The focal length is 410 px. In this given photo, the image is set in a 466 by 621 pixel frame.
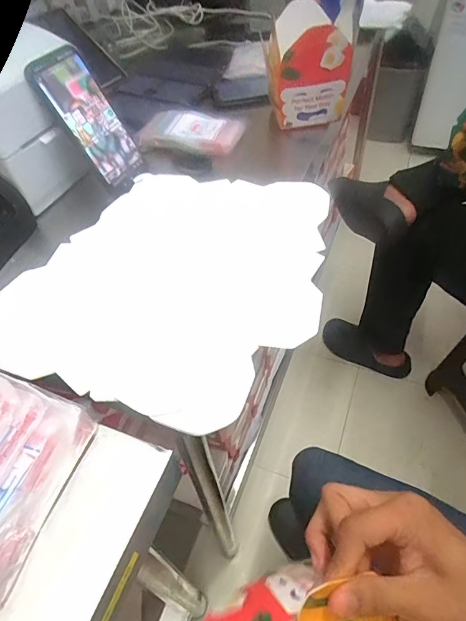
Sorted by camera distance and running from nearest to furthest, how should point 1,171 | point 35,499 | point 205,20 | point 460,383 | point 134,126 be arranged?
point 35,499 → point 1,171 → point 134,126 → point 205,20 → point 460,383

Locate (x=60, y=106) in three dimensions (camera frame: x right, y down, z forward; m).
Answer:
(-0.192, -0.228, 0.457)

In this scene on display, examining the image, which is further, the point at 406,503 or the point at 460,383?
the point at 460,383

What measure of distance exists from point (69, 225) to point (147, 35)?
64.3 cm

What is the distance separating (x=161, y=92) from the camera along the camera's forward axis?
2.281 ft

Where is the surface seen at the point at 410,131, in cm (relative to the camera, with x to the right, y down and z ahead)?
(79.9, -80.7, 184.9)

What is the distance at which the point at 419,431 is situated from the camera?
4.162ft

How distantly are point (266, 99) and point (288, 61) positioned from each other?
0.363ft

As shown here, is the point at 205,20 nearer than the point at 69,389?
No

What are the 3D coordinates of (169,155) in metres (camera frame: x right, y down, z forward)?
(-0.091, -0.222, 0.588)

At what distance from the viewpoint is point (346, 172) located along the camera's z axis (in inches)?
58.46

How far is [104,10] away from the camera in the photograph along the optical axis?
104.9 cm

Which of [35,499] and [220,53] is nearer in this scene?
[35,499]

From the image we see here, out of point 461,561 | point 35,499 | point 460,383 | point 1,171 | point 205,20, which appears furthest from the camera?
point 460,383

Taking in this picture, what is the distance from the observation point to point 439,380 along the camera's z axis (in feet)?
3.617

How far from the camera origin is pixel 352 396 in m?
1.318

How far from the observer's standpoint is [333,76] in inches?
21.39

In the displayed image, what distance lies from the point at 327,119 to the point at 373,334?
852 mm

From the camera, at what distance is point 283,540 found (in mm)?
950

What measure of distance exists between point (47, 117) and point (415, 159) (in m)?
2.003

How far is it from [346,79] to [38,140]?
40.3cm

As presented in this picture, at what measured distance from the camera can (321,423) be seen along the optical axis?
4.310ft

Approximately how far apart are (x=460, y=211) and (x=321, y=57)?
48.5cm
